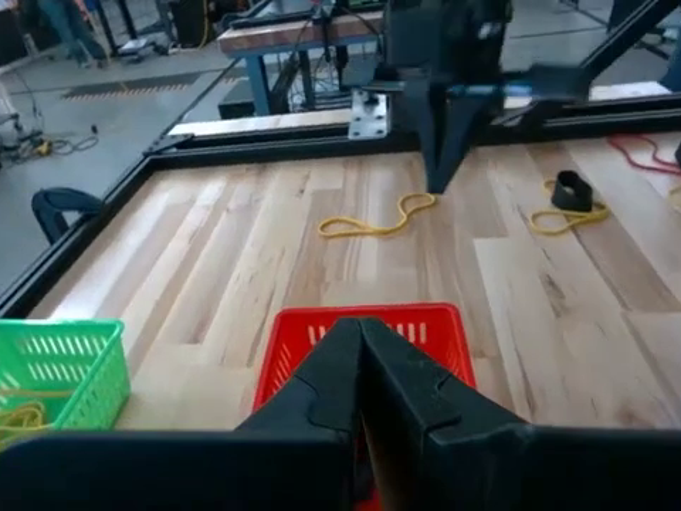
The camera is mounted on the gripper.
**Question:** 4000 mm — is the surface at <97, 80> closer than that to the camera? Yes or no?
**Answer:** no

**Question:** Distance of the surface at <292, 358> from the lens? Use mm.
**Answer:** 294 mm

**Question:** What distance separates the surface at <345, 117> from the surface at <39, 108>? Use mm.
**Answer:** 4769 mm

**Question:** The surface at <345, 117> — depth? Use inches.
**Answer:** 27.7 in

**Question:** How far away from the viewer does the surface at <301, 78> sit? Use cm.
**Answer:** 259.2 cm

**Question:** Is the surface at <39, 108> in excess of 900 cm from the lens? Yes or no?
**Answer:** no

